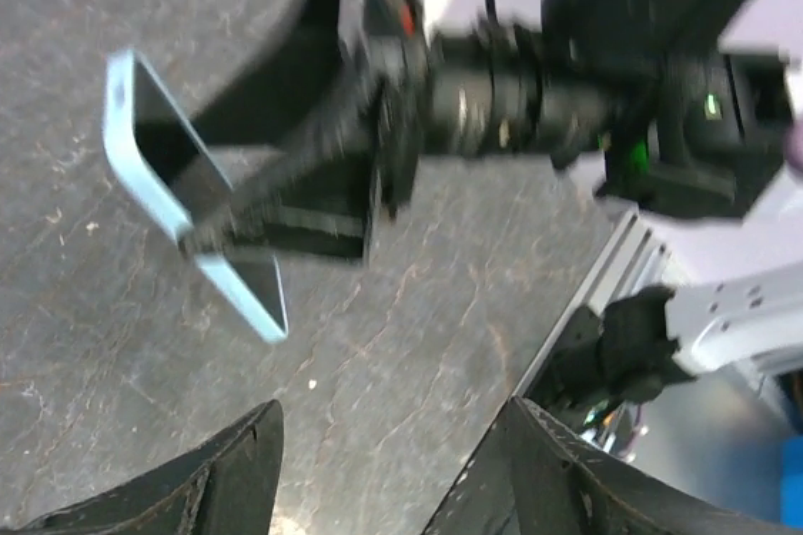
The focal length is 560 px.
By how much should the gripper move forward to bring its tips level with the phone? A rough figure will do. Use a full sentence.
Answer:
Along the tool axis, the phone sits beyond the tool tip by 12 centimetres.
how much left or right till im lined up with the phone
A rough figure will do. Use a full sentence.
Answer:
The off-center distance of the phone from the gripper centerline is 10 centimetres to the left.
